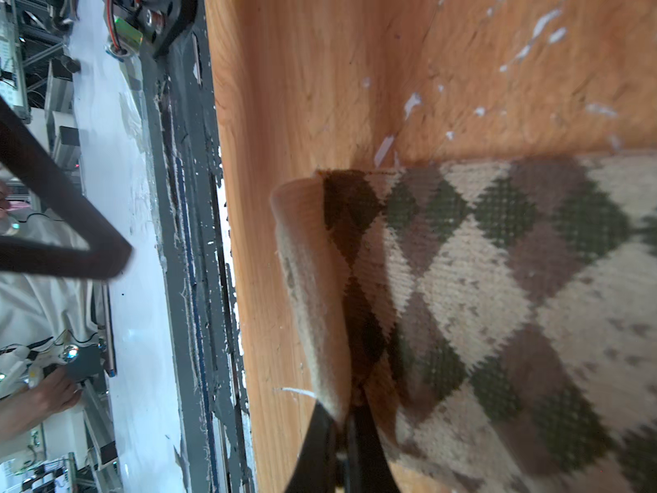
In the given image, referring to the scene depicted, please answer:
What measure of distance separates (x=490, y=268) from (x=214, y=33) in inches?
7.44

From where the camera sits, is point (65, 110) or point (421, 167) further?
point (65, 110)

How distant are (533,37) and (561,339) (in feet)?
0.219

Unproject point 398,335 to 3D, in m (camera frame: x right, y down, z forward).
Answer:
(0.022, 0.026, 0.087)

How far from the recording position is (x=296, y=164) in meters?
0.126

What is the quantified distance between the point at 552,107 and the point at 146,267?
0.342m

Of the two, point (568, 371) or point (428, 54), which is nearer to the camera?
point (568, 371)

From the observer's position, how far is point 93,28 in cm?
36.8

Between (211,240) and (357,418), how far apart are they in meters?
0.160

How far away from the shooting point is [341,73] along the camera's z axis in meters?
0.104

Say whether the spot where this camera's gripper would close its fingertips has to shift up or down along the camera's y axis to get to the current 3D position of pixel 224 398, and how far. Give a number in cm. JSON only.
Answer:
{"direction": "down", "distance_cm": 5.6}

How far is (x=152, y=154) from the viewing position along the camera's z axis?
0.252 m

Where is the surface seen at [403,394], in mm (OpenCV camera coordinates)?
(24, 44, 88)

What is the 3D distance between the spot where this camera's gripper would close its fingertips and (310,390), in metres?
0.044

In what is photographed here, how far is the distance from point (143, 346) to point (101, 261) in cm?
27.6

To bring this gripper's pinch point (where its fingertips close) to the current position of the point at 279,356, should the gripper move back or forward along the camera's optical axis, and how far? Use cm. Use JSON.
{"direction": "forward", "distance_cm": 5.4}

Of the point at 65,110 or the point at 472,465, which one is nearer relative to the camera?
the point at 472,465

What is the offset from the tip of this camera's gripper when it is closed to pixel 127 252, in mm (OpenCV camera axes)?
(-86, -46, 23)

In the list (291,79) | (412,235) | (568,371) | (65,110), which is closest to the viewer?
(568,371)

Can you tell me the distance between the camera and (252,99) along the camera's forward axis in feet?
0.473

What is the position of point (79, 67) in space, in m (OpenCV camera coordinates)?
(-0.395, -0.267, 0.450)

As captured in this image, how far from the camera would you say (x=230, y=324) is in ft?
0.637

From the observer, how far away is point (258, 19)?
13.4 centimetres

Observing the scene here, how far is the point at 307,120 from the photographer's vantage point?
0.119 metres

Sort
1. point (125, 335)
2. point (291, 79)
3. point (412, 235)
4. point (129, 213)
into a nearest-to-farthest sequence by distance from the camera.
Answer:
point (412, 235), point (291, 79), point (129, 213), point (125, 335)

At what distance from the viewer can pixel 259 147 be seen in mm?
144

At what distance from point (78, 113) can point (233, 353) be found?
55.1cm
